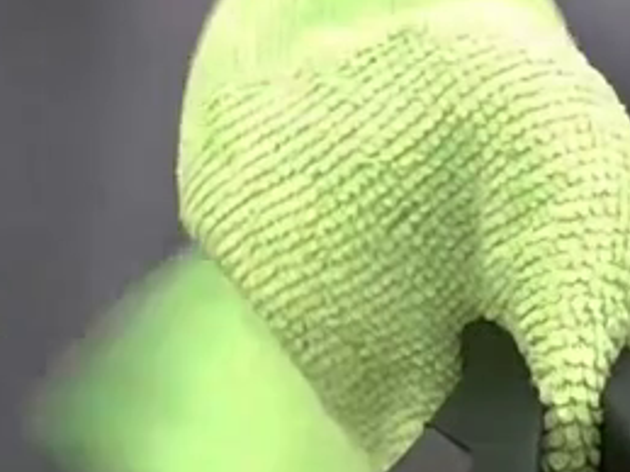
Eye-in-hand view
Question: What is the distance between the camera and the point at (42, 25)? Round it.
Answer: It's roughly 44 centimeters from the lens.

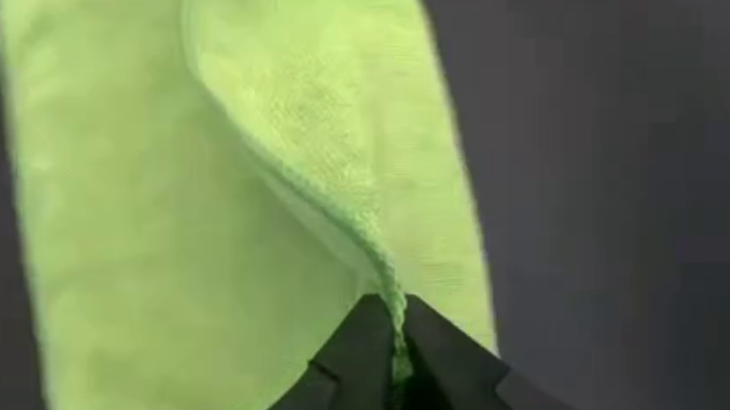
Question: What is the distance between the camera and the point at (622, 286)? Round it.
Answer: It's roughly 23 centimeters from the lens.

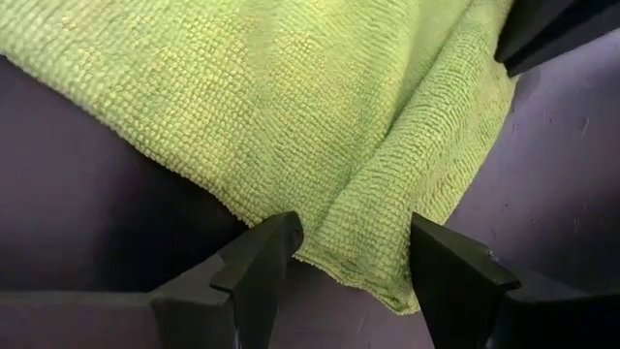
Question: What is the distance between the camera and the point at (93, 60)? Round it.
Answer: It's roughly 8 centimeters from the lens.

